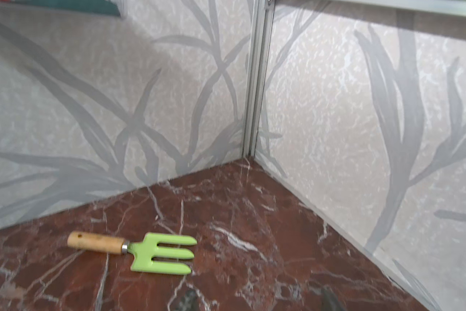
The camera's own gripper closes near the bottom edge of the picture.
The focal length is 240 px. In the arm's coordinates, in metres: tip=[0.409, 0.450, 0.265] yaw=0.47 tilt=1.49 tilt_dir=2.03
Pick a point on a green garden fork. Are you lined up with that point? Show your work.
Green garden fork: pixel (145, 250)
Spot straight below the gripper: below the picture
Gap right in the picture: about -0.152 m
Gap up in the picture: about 0.212 m
Picture right, in the arm's axes = (cos(yaw), sin(yaw)) = (cos(0.47), sin(0.47)) = (0.892, 0.453)
Picture up, in the arm's axes = (-sin(yaw), cos(yaw)) = (-0.453, 0.892)
Move = gap right * picture right + gap up * picture up = -0.152 * (0.892, 0.453) + 0.212 * (-0.453, 0.892) = (-0.232, 0.120) m
Target = tip + move = (0.409, 0.450) + (-0.232, 0.120) = (0.177, 0.570) m
Distance to move = sqrt((-0.232)^2 + 0.120^2) = 0.261 m
Lined up (within 0.02 m)? 0.261 >= 0.02, so no
